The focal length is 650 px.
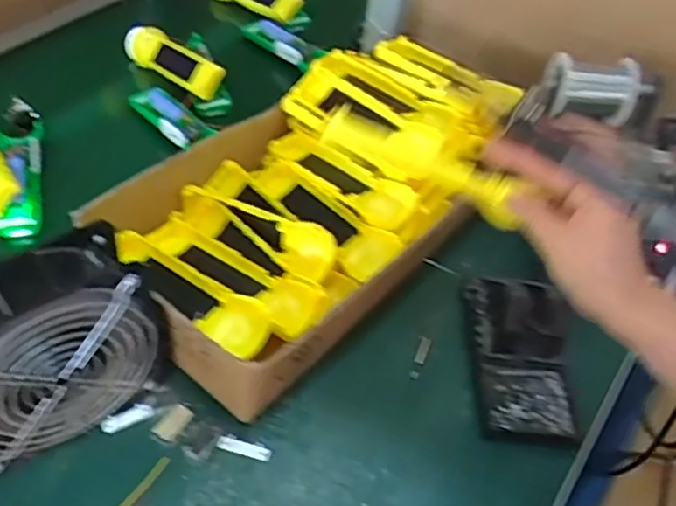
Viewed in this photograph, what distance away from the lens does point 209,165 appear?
2.068 feet

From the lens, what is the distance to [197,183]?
630 millimetres

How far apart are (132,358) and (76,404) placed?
5.2 centimetres

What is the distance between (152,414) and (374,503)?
0.182 m

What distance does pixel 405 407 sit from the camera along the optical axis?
1.773 feet

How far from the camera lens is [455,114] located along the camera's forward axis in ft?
2.261

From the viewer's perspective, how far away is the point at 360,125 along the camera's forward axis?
2.146 ft

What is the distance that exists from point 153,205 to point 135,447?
0.740 ft

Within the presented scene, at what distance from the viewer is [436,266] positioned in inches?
25.65

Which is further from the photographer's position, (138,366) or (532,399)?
(532,399)

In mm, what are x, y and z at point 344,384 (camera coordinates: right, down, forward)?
(5, 109, 542)

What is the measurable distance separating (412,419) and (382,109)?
0.996 ft

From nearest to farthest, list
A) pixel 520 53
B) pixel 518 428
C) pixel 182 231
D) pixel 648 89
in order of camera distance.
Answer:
pixel 518 428 → pixel 182 231 → pixel 648 89 → pixel 520 53

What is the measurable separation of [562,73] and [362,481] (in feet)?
1.500

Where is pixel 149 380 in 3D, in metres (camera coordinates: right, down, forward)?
(-0.148, 0.100, 0.494)

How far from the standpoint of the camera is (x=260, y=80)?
922 millimetres

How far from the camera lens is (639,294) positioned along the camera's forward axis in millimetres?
444

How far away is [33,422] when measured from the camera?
0.425m

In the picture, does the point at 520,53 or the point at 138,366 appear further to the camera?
the point at 520,53

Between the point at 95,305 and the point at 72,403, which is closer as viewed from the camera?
the point at 95,305

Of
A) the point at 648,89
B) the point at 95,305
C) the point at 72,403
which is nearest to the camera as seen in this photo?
the point at 95,305

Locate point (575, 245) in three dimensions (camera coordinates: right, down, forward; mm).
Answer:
(150, -5, 435)

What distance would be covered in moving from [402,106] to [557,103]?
15.8cm
